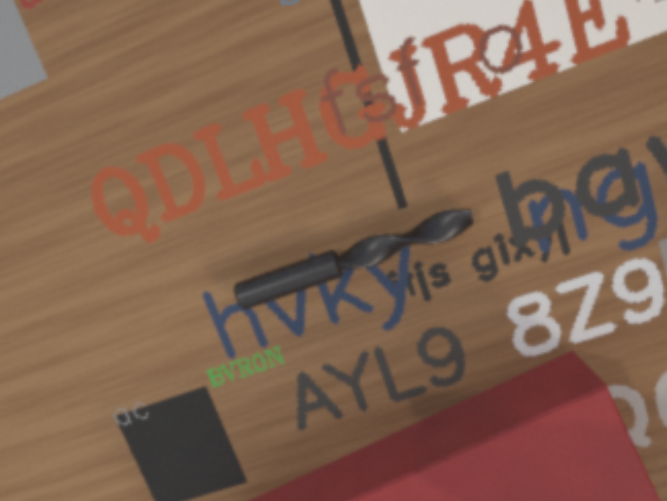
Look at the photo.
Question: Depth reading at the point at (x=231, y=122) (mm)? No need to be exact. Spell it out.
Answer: Two hundred millimetres

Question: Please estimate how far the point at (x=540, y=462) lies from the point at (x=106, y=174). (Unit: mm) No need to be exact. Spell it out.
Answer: One hundred fifty-three millimetres

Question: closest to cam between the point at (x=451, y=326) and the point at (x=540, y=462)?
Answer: The point at (x=540, y=462)

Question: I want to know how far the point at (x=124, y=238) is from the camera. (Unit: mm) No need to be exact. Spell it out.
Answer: Two hundred seven millimetres

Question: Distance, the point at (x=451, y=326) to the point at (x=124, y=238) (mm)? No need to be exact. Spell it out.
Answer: One hundred six millimetres

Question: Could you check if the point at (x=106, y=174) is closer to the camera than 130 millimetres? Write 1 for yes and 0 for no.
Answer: 0

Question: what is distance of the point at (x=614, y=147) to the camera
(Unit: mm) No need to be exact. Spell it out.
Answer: One hundred ninety-seven millimetres

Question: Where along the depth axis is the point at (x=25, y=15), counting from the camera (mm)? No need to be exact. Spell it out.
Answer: One hundred ninety-eight millimetres

